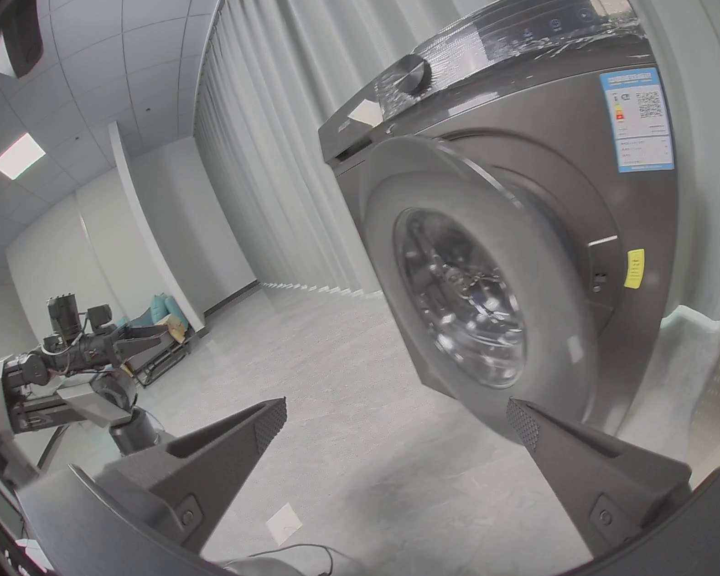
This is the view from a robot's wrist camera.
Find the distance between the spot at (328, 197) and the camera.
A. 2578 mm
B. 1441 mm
B
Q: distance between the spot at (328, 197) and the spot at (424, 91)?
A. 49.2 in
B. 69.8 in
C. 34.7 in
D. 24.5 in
A
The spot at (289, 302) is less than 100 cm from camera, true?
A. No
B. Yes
A
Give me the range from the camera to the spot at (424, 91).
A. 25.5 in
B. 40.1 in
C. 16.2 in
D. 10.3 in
D
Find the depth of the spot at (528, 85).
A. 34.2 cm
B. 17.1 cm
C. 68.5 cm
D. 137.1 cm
B
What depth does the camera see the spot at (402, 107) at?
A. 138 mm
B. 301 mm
B
